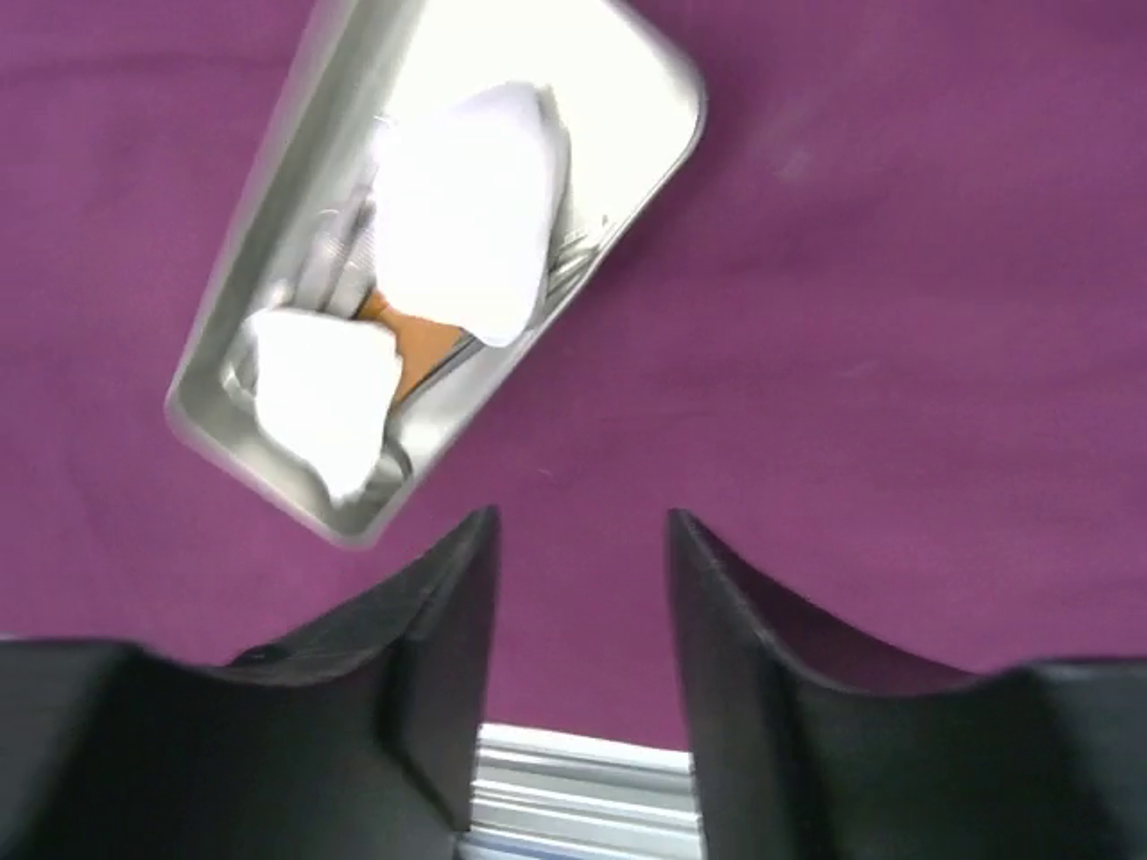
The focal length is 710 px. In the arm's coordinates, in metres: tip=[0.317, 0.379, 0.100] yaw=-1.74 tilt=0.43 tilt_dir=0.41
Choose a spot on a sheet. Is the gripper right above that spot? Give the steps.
Sheet: pixel (898, 269)
Where the gripper would land: (651, 364)
Gap right in the image ≈ 0.067 m
Gap up in the image ≈ 0.036 m
Image right, in the arm's axes = (cos(yaw), sin(yaw)) = (cos(-1.74), sin(-1.74)) = (-0.168, -0.986)
Image up, in the arm's axes = (-sin(yaw), cos(yaw)) = (0.986, -0.168)
Move = gap right · image right + gap up · image up = 0.067 · (-0.168, -0.986) + 0.036 · (0.986, -0.168) = (0.024, -0.072) m
New position = tip + move = (0.317, 0.379) + (0.024, -0.072) = (0.341, 0.307) m
Distance to move = √(0.024² + (-0.072)²) = 0.076 m
Lined up (within 0.02 m)? 0.076 ≥ 0.02, so no
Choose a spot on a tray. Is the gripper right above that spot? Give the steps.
Tray: pixel (538, 54)
Where the gripper would land: (651, 364)
Gap right in the image ≈ -0.031 m
Gap up in the image ≈ 0.087 m
Image right, in the arm's axes = (cos(yaw), sin(yaw)) = (cos(-1.74), sin(-1.74)) = (-0.168, -0.986)
Image up, in the arm's axes = (-sin(yaw), cos(yaw)) = (0.986, -0.168)
Move = gap right · image right + gap up · image up = -0.031 · (-0.168, -0.986) + 0.087 · (0.986, -0.168) = (0.091, 0.016) m
New position = tip + move = (0.317, 0.379) + (0.091, 0.016) = (0.408, 0.395) m
Distance to move = √(0.091² + 0.016²) = 0.092 m
Lined up (within 0.02 m)? 0.092 ≥ 0.02, so no
